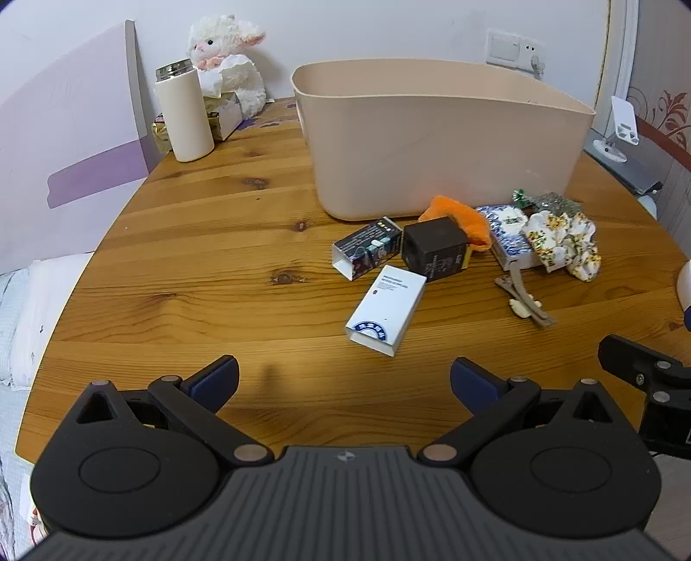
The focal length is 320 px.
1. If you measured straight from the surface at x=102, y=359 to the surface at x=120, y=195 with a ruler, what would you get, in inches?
24.1 inches.
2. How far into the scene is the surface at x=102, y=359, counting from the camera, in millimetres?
196 millimetres.
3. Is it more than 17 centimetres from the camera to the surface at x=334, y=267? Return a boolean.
True
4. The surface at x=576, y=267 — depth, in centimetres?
22.6 centimetres.
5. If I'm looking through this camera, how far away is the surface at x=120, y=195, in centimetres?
61.5 centimetres.
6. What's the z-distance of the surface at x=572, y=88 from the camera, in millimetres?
602 millimetres.
